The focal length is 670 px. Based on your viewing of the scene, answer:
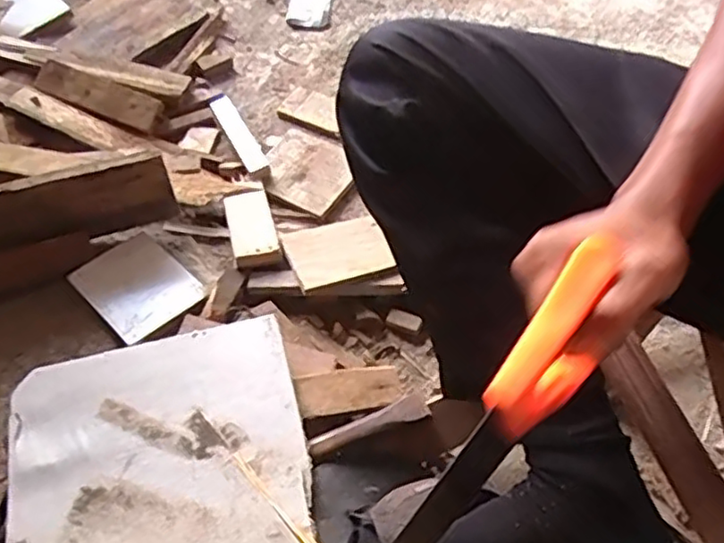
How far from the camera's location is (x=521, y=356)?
13.13 inches

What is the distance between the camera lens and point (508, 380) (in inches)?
13.00

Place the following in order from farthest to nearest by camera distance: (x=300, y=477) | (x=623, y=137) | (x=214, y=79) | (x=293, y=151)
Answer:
(x=214, y=79)
(x=293, y=151)
(x=300, y=477)
(x=623, y=137)

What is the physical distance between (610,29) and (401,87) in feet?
2.378

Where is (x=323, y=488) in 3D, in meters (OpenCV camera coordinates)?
(-0.035, 0.194, 0.599)

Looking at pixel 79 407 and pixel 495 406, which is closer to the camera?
pixel 495 406

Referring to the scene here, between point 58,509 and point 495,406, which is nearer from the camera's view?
point 495,406

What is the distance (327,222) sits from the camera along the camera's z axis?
847 mm

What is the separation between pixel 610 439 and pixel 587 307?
238 millimetres

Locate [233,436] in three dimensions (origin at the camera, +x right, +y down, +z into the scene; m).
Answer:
(-0.117, 0.150, 0.607)

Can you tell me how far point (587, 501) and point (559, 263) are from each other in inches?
9.83

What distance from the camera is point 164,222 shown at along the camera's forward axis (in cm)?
82.4

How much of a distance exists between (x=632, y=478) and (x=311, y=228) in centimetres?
46.7

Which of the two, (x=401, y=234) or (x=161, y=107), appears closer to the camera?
(x=401, y=234)

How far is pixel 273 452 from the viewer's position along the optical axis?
596 mm

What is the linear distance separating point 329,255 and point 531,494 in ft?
1.189

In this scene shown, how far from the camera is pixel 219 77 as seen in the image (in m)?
1.032

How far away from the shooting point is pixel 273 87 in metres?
1.031

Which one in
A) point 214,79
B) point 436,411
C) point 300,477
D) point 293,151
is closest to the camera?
point 300,477

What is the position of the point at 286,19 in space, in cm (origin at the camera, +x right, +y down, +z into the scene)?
(-12.9, -43.1, 114.1)

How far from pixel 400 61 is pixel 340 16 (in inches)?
25.81

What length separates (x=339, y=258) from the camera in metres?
0.773

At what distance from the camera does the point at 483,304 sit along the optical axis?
0.537m
